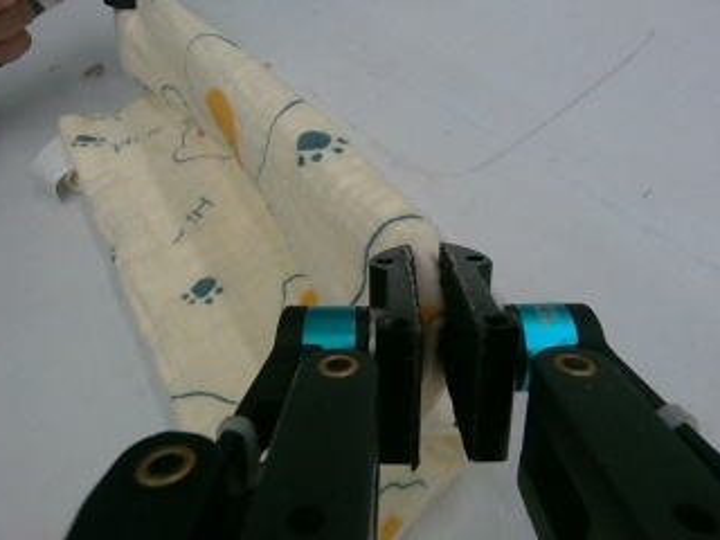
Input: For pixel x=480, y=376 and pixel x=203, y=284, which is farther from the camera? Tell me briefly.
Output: Pixel x=203, y=284 is deeper.
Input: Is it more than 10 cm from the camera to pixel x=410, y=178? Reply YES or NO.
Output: YES
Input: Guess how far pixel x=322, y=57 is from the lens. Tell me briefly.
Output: About 29 cm from the camera.
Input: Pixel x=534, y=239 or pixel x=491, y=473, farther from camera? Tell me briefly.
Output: Pixel x=534, y=239.
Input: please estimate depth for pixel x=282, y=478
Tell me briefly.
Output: I'd estimate 5 cm.
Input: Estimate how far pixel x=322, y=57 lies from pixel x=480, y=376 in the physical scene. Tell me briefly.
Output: Somewhere around 26 cm.
